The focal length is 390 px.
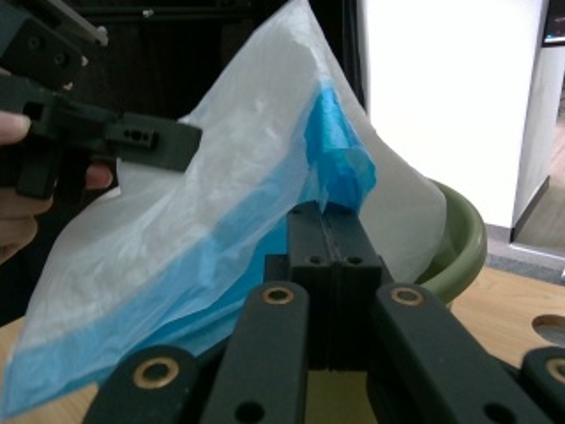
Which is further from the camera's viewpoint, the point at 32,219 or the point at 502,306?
the point at 502,306

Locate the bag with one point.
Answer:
(221, 193)

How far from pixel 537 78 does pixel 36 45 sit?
180.7 cm

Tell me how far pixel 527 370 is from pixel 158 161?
16.6 centimetres

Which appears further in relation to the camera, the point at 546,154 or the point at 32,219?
the point at 546,154

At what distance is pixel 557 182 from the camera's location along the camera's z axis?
2222mm

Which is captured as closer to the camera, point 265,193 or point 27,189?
point 265,193

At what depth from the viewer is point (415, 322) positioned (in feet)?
0.207

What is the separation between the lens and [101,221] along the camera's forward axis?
185 millimetres

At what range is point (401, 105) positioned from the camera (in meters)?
1.796

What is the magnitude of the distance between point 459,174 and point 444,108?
31.1 cm

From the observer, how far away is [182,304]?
14.6cm

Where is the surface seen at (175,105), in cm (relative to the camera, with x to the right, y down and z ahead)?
(-37.8, -37.9, 136.0)

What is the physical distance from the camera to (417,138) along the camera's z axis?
1.817 m

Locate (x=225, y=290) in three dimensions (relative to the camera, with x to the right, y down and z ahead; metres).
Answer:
(-0.022, 0.030, 0.146)

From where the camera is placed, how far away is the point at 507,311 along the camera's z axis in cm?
42.1

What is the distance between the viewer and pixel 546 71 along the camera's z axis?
160.2cm

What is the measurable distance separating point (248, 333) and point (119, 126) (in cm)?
15.2

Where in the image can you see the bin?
(463, 242)
